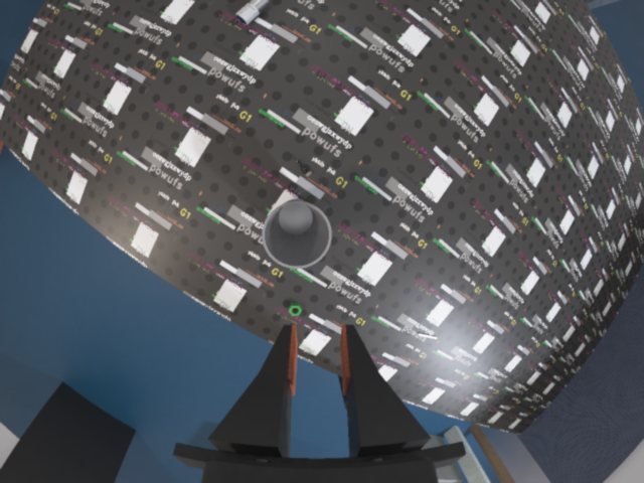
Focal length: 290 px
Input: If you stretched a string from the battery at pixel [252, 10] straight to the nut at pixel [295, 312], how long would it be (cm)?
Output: 49.4 centimetres
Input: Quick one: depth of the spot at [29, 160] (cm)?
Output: 34.1 centimetres
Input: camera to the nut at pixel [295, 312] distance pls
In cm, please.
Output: 47.8 centimetres
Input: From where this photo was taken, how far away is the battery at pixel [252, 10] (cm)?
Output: 31.7 centimetres
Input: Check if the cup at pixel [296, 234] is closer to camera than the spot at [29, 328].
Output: yep
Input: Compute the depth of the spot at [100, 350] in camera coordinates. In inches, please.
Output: 47.1 inches
